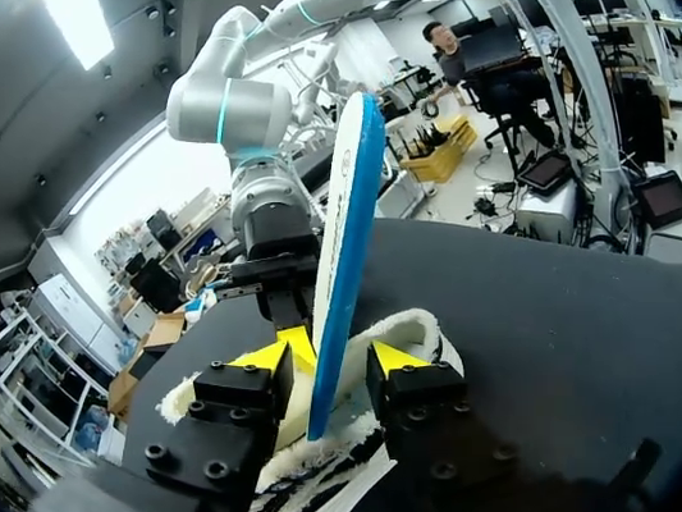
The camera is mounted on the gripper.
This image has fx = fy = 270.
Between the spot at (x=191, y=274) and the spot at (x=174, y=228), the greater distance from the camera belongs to the spot at (x=174, y=228).
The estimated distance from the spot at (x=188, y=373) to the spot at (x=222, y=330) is 10.5 cm.
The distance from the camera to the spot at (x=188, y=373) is 39.5 cm.
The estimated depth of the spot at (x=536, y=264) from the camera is 19.2 cm.
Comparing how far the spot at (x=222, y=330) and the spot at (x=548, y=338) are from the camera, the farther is the spot at (x=222, y=330).
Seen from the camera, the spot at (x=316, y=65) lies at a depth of 112.4 cm.
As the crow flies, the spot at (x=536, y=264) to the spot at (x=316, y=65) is 137.7 cm.
